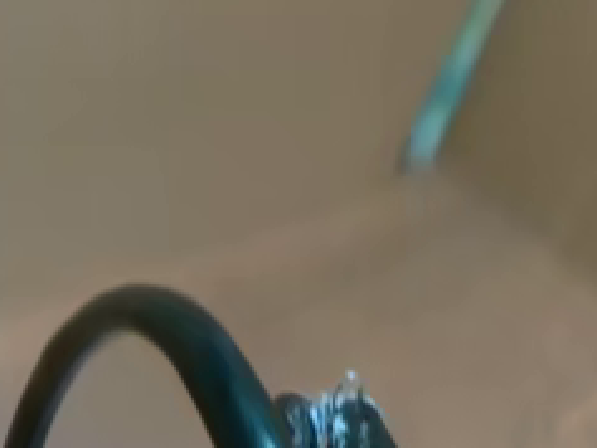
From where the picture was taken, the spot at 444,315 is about 895 millimetres away.
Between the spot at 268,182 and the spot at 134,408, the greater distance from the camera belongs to the spot at 268,182.
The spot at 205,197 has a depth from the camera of 853 millimetres.
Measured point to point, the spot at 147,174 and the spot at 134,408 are 210 millimetres apart.
